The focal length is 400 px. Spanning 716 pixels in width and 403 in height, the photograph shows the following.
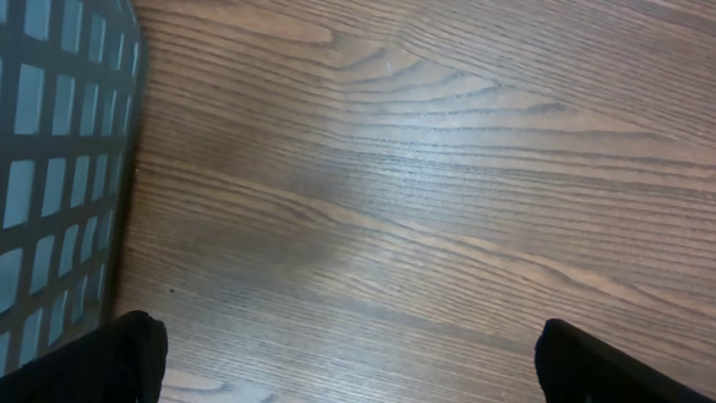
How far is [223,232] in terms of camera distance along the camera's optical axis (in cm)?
30.1

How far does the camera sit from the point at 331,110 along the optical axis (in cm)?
29.6

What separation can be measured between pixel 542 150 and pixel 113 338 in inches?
12.25

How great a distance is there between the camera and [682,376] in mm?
348

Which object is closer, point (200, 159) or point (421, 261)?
point (200, 159)

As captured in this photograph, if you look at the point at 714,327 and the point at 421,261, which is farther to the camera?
the point at 714,327

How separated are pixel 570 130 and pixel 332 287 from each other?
22.3 centimetres

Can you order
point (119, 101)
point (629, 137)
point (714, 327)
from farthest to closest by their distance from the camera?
point (714, 327) → point (629, 137) → point (119, 101)

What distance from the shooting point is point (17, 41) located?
0.135 m

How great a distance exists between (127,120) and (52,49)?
10.6cm

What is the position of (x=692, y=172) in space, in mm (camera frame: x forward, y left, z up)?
(325, -270, 24)

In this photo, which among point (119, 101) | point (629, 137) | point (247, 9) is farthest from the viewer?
point (629, 137)

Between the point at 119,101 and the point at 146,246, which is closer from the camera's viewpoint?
the point at 119,101

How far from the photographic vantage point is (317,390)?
1.062ft

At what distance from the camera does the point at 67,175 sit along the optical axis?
187 mm

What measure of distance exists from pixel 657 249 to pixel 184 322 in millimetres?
388

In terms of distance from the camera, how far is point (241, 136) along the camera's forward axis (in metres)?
0.293

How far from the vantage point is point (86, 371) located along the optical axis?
0.230ft

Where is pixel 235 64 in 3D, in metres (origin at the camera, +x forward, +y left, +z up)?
(0.286, 0.090, 0.100)

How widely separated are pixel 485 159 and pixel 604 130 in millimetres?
98

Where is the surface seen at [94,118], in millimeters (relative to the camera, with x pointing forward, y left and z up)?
(204, 139, 44)

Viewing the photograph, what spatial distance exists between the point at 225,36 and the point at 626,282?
1.219 feet

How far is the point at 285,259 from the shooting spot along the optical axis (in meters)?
0.308
